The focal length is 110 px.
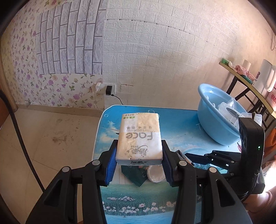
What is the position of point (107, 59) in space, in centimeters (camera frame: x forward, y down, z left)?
(61.2, -36.9, 20.4)

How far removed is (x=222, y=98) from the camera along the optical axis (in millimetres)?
325

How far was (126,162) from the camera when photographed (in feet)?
0.311

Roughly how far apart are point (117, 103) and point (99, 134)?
2.212ft

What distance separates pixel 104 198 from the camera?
0.126 m

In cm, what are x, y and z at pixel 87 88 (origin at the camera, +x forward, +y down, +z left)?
(75.8, -21.5, 40.8)

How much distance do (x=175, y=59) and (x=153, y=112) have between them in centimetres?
52.7

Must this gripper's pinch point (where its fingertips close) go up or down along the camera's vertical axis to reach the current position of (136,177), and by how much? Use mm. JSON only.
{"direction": "down", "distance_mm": 73}

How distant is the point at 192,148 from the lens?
0.734 ft

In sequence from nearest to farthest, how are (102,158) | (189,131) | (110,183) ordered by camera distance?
1. (102,158)
2. (110,183)
3. (189,131)

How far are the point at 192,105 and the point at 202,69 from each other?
36.4cm

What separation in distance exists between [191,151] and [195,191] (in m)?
0.198

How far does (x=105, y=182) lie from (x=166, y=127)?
0.226 meters

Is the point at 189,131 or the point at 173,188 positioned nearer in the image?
the point at 173,188

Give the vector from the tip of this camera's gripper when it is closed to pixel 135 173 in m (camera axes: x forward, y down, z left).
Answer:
(0.035, 0.068, 0.005)

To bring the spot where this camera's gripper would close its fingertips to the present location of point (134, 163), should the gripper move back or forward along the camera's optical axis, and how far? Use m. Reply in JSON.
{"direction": "back", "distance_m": 0.034}

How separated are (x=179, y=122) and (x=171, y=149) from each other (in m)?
0.099

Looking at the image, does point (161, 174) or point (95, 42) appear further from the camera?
point (95, 42)

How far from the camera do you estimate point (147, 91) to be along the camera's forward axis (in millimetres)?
800

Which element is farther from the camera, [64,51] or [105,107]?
[105,107]

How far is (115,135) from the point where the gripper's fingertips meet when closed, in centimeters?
11.0

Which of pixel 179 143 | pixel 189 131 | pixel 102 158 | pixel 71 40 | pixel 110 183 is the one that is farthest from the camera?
pixel 71 40

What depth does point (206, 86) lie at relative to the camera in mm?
310

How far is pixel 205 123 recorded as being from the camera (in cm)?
25.5

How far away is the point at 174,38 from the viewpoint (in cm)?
51.3

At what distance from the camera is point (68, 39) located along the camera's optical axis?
1.508ft

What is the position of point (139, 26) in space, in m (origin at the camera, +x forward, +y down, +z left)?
(0.465, -0.526, -0.001)
